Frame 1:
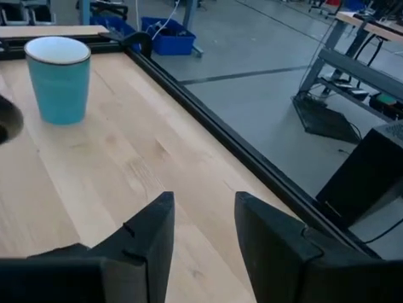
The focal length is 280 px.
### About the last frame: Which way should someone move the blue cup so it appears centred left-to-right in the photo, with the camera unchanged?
Right.

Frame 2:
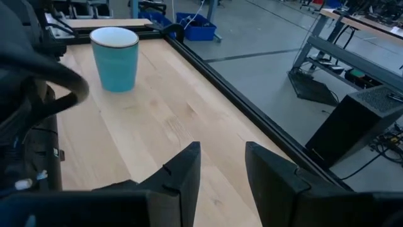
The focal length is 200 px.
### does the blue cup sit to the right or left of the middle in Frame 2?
Left.

